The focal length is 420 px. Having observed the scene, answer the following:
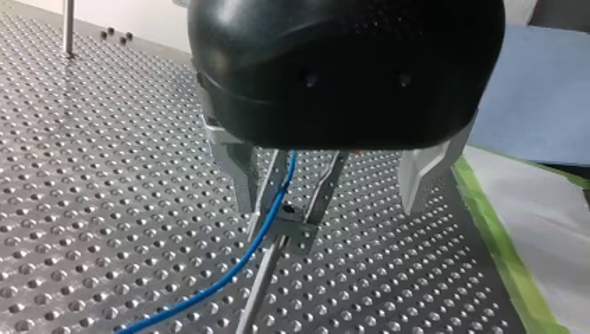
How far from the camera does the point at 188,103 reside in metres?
0.55

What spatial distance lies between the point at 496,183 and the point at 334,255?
1.297 ft

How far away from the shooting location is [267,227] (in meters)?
0.18

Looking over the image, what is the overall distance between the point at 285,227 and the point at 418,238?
287mm

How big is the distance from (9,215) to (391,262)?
0.31 metres

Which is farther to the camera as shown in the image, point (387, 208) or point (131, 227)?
point (387, 208)

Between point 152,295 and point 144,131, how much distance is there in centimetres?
22.6

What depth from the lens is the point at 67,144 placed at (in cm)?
39.7

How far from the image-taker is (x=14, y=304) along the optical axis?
0.818ft

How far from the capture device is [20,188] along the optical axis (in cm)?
33.0

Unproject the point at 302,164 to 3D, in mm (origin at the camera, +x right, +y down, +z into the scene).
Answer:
(3, -18, 503)

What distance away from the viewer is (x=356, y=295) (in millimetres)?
344

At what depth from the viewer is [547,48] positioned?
1056mm

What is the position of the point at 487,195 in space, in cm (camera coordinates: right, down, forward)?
(26.7, 2.2, 60.4)

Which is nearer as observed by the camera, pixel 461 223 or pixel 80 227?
pixel 80 227

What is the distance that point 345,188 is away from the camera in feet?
1.60

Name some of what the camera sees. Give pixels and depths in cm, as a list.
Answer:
- post (260,285): 22.1 cm

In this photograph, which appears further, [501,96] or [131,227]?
[501,96]
